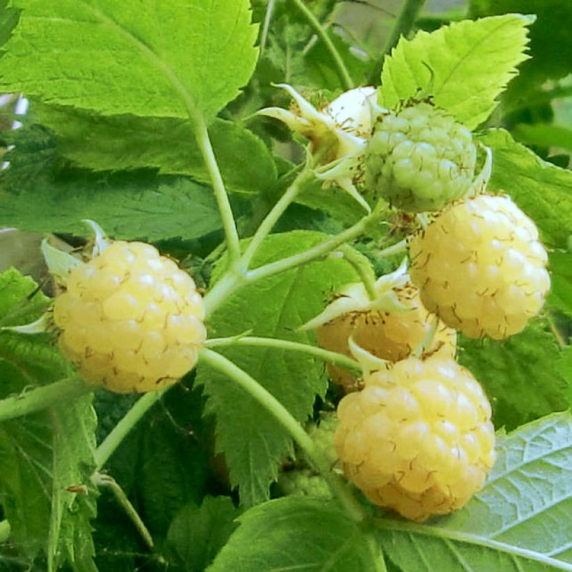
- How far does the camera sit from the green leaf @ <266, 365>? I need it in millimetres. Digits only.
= 217
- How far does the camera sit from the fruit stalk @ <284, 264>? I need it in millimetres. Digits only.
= 176
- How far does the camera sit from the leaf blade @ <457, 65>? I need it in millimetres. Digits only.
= 195
